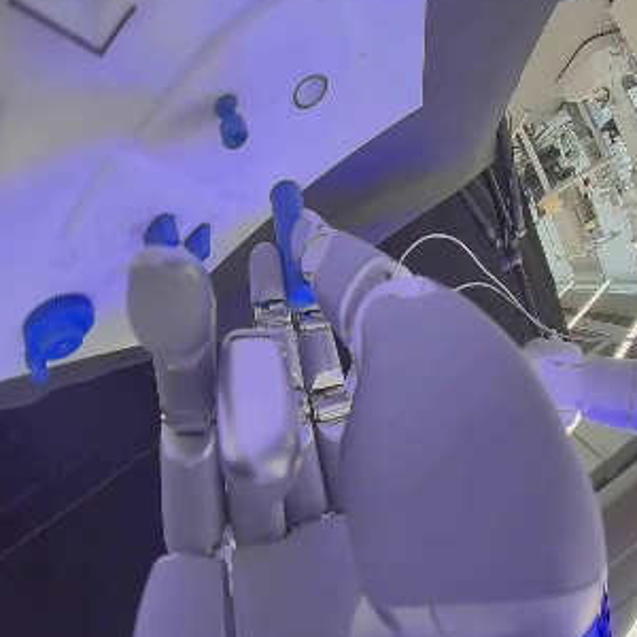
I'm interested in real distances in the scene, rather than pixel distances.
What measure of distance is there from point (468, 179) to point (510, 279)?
0.22m

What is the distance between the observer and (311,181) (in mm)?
258

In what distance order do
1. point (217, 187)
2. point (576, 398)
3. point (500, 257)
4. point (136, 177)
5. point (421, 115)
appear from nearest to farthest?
1. point (136, 177)
2. point (217, 187)
3. point (421, 115)
4. point (576, 398)
5. point (500, 257)

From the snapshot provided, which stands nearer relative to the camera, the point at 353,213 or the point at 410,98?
the point at 410,98

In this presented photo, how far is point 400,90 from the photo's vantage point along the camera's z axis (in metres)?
0.19

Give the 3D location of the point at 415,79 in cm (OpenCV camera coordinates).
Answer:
(6.8, -15.1, 18.6)

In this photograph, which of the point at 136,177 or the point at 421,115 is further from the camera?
the point at 421,115

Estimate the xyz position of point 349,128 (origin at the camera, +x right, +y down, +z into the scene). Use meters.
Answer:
(0.020, -0.121, 0.209)

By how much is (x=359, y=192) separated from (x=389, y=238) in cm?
31.4

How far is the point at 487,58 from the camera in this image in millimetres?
187

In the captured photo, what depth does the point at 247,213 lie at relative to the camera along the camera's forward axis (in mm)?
245

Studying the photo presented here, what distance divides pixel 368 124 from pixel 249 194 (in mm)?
106

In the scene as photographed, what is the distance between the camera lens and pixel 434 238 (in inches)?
24.01

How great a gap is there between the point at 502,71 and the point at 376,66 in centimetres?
16.8

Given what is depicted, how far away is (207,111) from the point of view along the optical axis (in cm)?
13.1

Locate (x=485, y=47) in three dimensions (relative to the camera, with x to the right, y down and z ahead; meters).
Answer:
(0.127, -0.187, 0.173)

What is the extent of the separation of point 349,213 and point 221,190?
22.8cm

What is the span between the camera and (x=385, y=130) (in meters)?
0.24

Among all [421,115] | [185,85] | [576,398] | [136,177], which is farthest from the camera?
[576,398]

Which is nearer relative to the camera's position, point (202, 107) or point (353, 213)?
point (202, 107)

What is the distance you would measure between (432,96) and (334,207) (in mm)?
157

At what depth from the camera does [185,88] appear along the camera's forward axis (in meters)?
0.11

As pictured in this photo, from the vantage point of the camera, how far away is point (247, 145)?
16.9 cm
